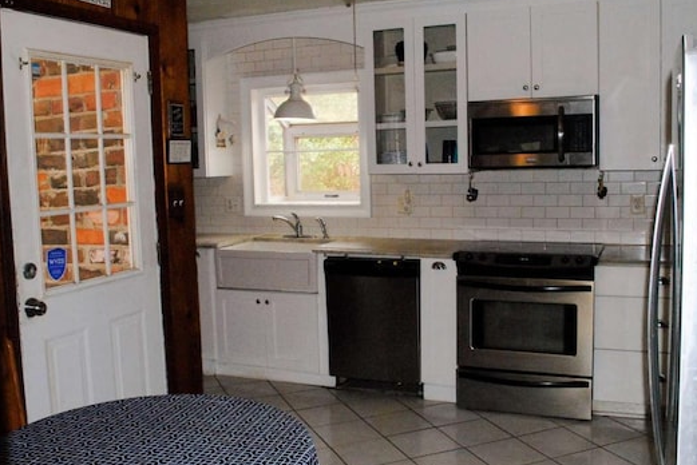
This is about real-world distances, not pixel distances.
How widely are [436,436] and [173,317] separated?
1.48 m

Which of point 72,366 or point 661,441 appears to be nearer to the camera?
point 661,441

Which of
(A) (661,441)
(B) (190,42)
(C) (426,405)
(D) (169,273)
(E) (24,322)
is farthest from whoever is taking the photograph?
(B) (190,42)

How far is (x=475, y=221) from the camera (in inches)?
174

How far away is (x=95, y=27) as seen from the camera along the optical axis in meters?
2.88

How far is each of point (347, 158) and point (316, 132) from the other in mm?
310

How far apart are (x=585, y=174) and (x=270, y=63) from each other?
2379 mm

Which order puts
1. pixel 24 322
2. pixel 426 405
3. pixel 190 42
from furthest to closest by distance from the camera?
pixel 190 42, pixel 426 405, pixel 24 322

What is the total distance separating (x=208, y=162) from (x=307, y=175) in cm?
74

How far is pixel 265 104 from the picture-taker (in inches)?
199

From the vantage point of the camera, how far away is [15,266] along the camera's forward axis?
253cm

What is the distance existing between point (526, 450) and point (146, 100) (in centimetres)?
248

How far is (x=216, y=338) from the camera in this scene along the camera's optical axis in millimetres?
4577

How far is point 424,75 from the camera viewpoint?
4.12m

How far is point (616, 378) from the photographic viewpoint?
11.8 feet

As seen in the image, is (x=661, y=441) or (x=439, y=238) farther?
(x=439, y=238)

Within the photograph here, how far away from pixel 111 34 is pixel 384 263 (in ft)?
6.35

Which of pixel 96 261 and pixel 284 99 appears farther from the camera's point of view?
pixel 284 99

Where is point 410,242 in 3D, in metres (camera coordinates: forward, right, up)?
(4.42, 0.41, -0.07)

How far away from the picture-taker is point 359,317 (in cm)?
408

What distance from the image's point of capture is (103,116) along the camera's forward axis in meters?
2.95

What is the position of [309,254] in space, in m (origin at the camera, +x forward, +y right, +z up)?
(4.22, -0.24, -0.14)

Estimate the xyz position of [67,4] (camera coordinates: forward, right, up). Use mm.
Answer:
(2733, -1130, 919)
